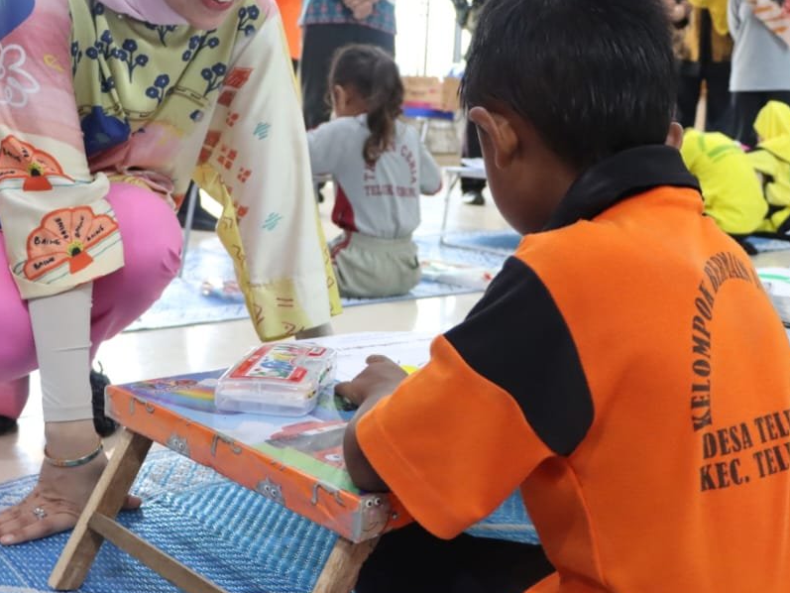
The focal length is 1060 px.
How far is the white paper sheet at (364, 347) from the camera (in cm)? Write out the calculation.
Endpoints: (324, 346), (432, 332)
Actual span: about 15.2 cm
Apparent span = sqrt((432 - 324)^2 + (346 - 332)^2) = 109 px
Depth = focal length * actual span / apparent span = 1060 * 15.2 / 109 = 147.8 cm
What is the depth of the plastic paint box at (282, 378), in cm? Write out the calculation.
Endpoints: (221, 376), (331, 383)
Actual span: about 12.1 cm
Apparent span = sqrt((331 - 221)^2 + (383 - 376)^2) = 110 px
Depth = focal length * actual span / apparent span = 1060 * 12.1 / 110 = 116.6 cm
